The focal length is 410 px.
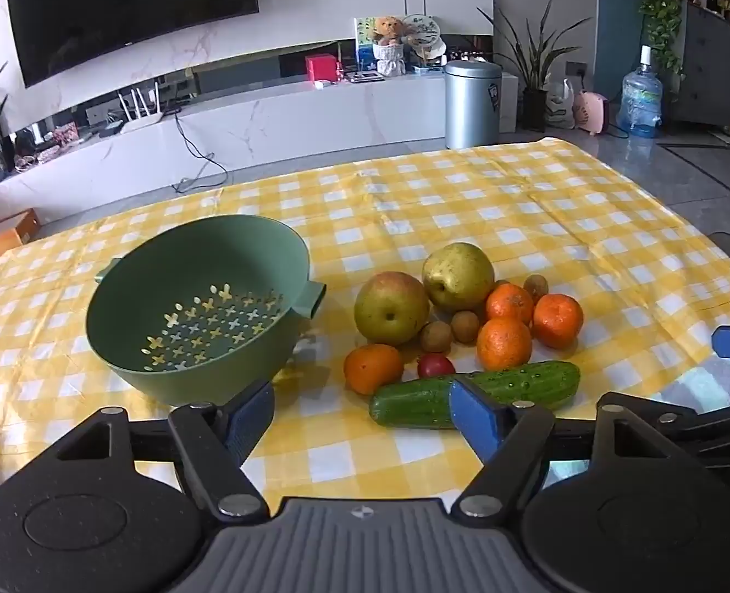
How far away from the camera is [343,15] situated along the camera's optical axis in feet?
5.248

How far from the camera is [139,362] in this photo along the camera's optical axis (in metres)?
0.331

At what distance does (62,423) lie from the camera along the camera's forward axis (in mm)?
290

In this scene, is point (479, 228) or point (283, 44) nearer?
point (479, 228)

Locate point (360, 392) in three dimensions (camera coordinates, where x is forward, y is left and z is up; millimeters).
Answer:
(293, 3, -70)

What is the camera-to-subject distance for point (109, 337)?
0.297m

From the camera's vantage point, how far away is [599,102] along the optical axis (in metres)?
1.805

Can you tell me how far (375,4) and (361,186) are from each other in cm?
158.8

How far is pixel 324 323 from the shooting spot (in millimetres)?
374

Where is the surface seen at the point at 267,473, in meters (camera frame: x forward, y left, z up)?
(0.264, 0.068, -0.125)

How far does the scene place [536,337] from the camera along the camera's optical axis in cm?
33.9

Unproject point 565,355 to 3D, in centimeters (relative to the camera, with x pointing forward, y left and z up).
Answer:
(32.1, -17.3, -5.2)

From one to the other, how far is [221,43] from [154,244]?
1.690m

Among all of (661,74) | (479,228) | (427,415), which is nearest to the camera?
(427,415)

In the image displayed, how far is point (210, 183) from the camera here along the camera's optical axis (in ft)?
5.357

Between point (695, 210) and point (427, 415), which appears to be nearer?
point (427, 415)

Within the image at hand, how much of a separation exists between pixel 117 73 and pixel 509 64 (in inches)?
78.88

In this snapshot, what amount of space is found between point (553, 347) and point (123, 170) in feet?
6.107

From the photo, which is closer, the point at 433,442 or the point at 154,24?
the point at 433,442

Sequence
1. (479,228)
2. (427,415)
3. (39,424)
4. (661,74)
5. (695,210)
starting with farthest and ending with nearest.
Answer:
(661,74)
(695,210)
(479,228)
(39,424)
(427,415)

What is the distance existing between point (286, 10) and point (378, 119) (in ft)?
2.281

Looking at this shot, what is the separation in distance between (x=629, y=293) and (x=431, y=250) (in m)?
0.228

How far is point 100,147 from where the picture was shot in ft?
4.802
